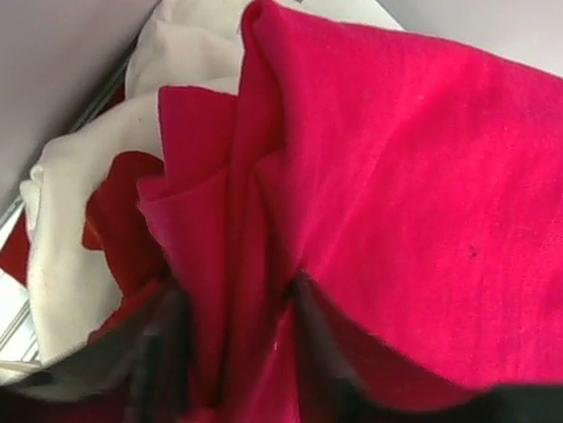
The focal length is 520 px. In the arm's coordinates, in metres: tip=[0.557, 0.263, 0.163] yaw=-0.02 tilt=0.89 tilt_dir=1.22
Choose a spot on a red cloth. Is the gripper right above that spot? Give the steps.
Red cloth: pixel (460, 194)
Going straight down, the gripper lands at: (231, 238)
Offset right in the image ~ 0.080 m
Offset up in the image ~ 0.011 m
Image right, in the arm's axes = (cos(yaw), sin(yaw)) = (cos(-0.02), sin(-0.02)) = (1.000, -0.020)
Image up, in the arm's axes = (-sin(yaw), cos(yaw)) = (0.020, 1.000)
Move = offset right * image right + offset up * image up = 0.080 * (1.000, -0.020) + 0.011 * (0.020, 1.000) = (0.080, 0.009) m
New position = tip + move = (0.557, 0.263) + (0.080, 0.009) = (0.637, 0.272) m
Distance to move = sqrt(0.080**2 + 0.009**2) = 0.081 m
Lined up (within 0.02 m)? 0.081 >= 0.02, so no
